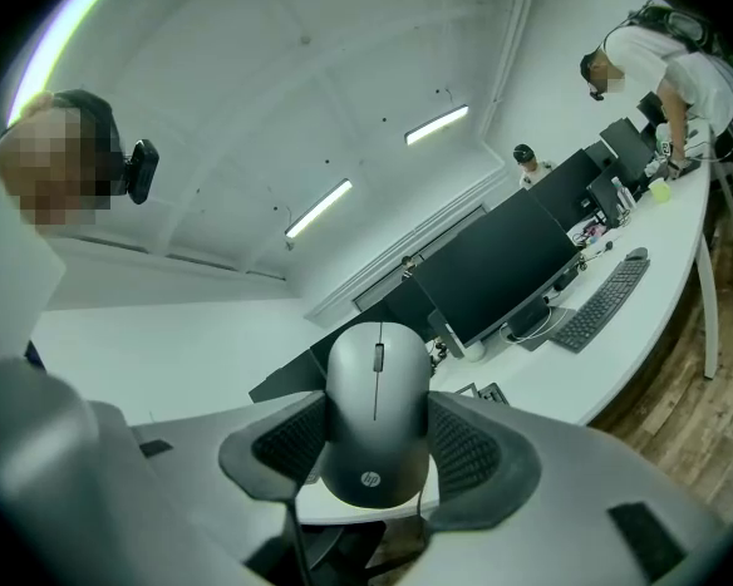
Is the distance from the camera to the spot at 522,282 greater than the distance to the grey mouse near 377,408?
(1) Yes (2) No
(1) Yes
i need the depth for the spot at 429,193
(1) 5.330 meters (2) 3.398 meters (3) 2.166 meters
(2) 3.398 meters
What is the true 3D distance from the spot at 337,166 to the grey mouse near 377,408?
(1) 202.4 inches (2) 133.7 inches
(2) 133.7 inches
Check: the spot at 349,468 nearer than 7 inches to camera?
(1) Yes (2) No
(1) Yes
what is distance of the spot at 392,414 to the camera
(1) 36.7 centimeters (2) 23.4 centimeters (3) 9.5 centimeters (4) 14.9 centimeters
(3) 9.5 centimeters
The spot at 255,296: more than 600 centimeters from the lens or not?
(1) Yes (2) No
(2) No
